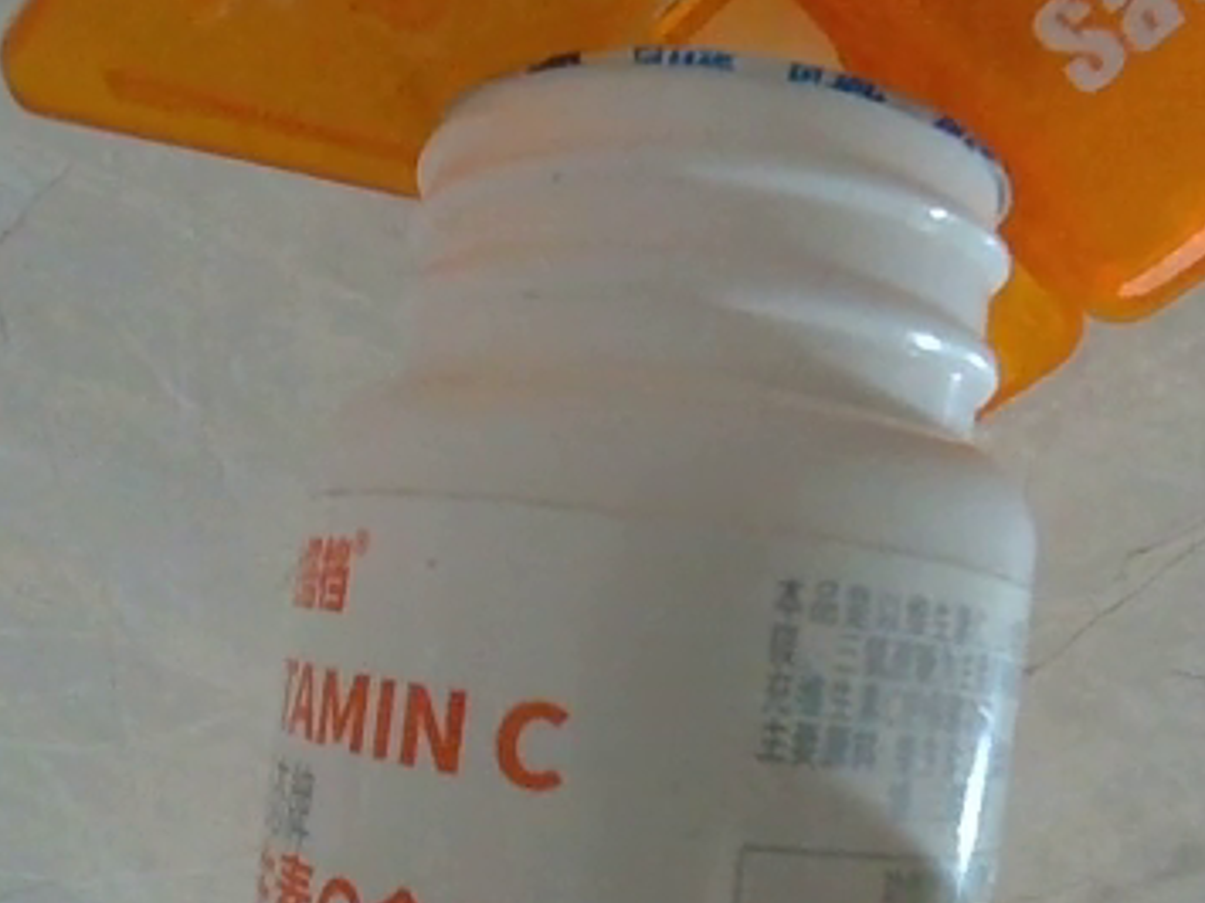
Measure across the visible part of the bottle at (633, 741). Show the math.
Physical span ≈ 3.9 cm
Opposite edges: (282, 698), (999, 787)
Span in pixels = √((999 − 282)² + (787 − 698)²) = 723 px
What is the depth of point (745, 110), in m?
0.06
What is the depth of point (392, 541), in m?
0.07
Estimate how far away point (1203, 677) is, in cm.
14.2
